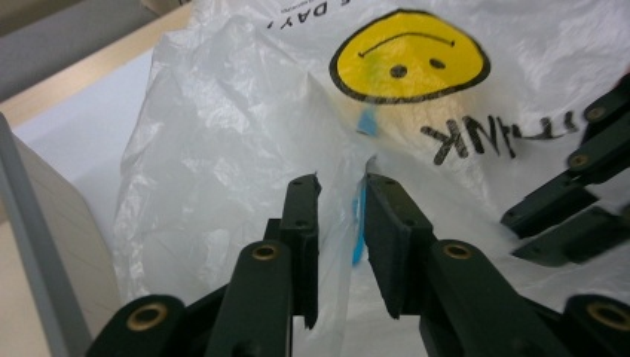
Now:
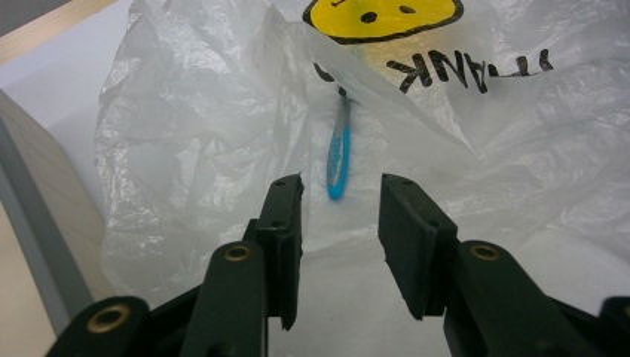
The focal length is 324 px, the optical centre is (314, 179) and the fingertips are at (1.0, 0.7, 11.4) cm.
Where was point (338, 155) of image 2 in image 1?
[355, 218]
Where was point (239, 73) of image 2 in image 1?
[263, 135]
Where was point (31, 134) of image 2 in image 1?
[56, 194]
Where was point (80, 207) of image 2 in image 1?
[102, 272]
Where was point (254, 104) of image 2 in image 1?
[279, 175]
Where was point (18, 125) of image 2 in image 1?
[44, 187]
